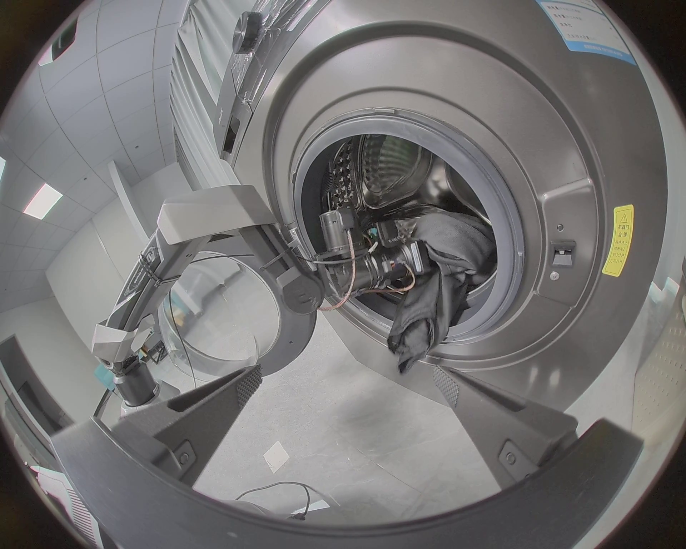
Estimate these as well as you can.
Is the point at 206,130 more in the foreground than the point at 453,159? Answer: No
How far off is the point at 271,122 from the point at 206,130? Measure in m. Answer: 1.568 m
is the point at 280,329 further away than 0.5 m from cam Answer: No
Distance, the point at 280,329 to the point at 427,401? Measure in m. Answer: 0.444 m
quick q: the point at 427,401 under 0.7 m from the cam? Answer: Yes
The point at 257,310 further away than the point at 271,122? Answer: Yes
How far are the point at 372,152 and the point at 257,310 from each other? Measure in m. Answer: 0.485 m
